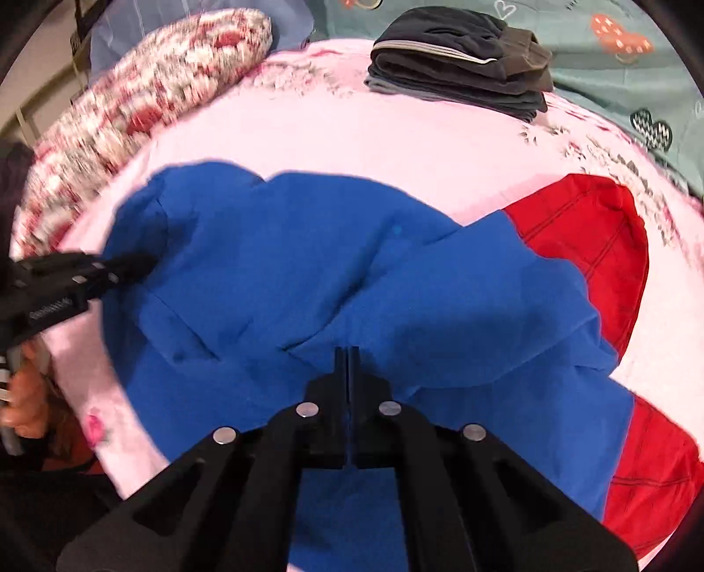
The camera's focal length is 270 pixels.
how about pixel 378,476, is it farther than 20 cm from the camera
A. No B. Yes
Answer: A
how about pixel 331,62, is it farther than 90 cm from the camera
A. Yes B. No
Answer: B
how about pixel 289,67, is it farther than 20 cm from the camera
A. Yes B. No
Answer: A
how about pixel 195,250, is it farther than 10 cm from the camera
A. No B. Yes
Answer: B
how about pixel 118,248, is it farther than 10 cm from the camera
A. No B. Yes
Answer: B
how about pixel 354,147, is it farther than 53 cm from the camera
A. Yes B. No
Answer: B
